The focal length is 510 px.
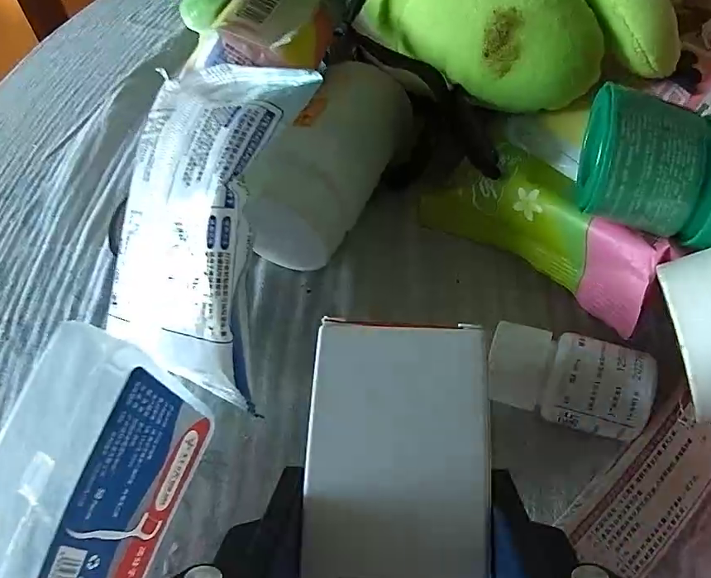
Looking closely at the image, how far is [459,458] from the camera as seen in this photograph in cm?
10.2

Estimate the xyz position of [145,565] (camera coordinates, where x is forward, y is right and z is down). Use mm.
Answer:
(122, -63, 77)

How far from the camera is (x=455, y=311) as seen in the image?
175mm

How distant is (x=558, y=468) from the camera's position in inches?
5.51

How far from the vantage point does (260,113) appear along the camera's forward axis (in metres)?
0.141

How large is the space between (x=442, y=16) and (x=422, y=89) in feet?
0.139

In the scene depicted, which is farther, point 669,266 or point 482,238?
point 482,238

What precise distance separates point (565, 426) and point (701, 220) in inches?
2.85

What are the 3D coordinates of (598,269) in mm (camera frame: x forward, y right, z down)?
(144, 74, -7)

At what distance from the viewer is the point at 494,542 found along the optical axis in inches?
3.63

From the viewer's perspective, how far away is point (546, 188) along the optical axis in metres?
0.155

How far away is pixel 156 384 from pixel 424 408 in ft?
0.222

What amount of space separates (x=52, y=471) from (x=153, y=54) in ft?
0.961

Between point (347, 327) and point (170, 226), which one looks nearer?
point (347, 327)

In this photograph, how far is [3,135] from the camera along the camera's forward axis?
1.001ft

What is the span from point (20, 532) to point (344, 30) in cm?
18.4

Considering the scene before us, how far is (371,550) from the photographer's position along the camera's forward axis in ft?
0.308

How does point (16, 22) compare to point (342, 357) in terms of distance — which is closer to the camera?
point (342, 357)

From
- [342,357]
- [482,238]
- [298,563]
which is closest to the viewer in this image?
[298,563]

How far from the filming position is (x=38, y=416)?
0.356 ft

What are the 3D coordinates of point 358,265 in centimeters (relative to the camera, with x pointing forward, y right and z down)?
(19.1, 0.1, -0.9)

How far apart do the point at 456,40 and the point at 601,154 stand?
0.062 meters

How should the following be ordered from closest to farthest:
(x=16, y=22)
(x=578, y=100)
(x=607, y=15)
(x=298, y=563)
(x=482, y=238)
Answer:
(x=298, y=563) → (x=607, y=15) → (x=578, y=100) → (x=482, y=238) → (x=16, y=22)
